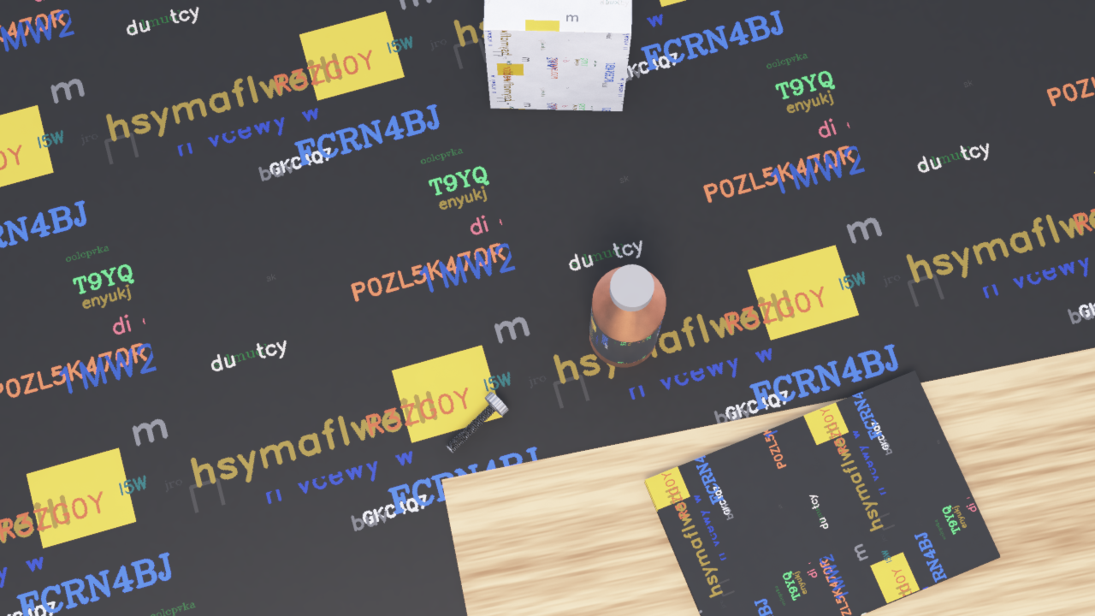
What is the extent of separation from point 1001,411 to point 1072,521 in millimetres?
96

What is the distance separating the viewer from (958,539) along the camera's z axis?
1325 mm

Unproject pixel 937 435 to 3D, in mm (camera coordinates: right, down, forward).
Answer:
(290, 95, 1343)

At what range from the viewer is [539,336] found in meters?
1.373

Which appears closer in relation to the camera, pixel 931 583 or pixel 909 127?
pixel 931 583

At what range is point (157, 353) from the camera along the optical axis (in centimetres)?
137.0

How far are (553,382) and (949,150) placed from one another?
1.184ft

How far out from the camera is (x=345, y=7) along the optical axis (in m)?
1.435

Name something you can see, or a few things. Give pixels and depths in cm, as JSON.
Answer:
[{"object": "bolt", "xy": [479, 420], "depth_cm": 134.4}]

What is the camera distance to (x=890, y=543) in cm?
132.5

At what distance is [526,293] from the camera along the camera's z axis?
4.529 feet

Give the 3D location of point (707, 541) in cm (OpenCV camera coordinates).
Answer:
(11.8, 17.2, 132.5)

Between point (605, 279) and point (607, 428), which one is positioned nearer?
point (605, 279)

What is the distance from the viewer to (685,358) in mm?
1369

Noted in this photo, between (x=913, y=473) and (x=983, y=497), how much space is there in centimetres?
5.7

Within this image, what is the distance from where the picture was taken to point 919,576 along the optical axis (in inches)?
51.93

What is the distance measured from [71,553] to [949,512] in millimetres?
650

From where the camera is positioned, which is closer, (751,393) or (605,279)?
(605,279)
